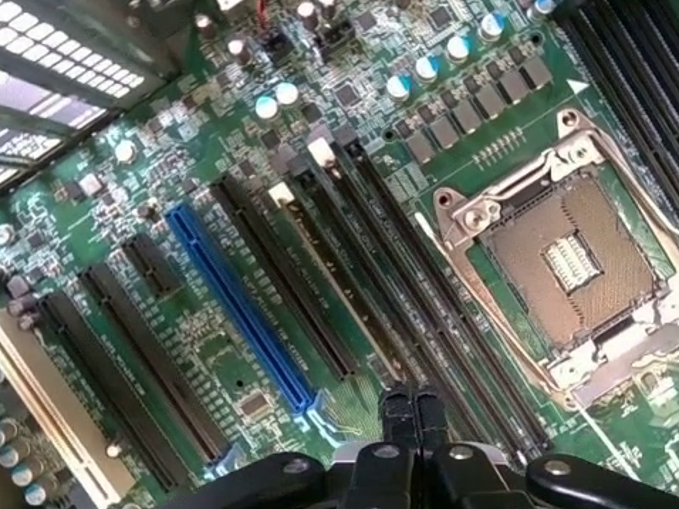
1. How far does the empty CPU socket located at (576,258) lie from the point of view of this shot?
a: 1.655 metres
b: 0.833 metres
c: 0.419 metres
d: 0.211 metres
d
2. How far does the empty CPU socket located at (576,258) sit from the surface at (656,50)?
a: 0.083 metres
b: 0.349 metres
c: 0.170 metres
a
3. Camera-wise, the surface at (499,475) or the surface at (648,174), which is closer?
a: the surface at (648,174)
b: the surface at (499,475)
b
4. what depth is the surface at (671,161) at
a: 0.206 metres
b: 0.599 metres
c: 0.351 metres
a
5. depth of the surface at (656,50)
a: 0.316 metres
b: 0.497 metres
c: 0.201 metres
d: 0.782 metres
c
